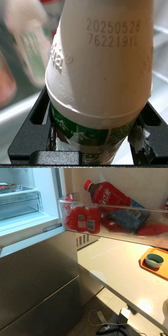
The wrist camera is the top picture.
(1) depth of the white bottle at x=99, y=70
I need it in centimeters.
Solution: About 5.6 cm.
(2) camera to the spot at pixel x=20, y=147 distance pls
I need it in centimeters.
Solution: About 6.5 cm.
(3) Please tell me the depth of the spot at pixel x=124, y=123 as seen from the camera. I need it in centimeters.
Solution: About 7.2 cm.
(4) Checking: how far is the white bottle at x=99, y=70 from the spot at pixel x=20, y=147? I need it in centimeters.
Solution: About 4.8 cm.
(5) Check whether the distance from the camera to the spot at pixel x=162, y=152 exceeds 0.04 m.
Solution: Yes.
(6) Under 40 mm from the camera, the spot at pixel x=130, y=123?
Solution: No.
